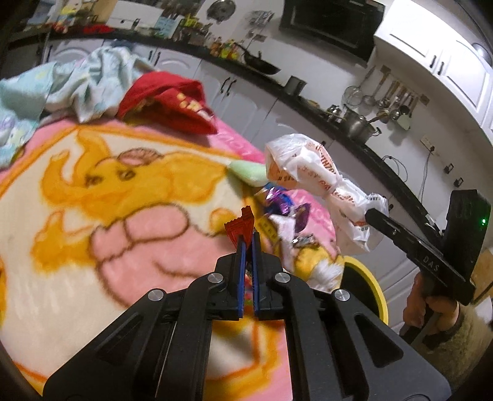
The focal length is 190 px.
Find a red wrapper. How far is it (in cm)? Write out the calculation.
Location: (239, 227)
Endpoints: (224, 227), (254, 227)
Size in the image = 254 - 224 = 30 px
Real size ≈ 2.0 cm
Depth = focal length * real size / size in the image = 190 * 2.0 / 30 = 12.7 cm
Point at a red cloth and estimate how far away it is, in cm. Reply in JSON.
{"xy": [166, 105], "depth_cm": 33.2}
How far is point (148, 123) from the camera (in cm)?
36.2
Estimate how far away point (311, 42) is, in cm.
116.4
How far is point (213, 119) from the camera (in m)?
0.41
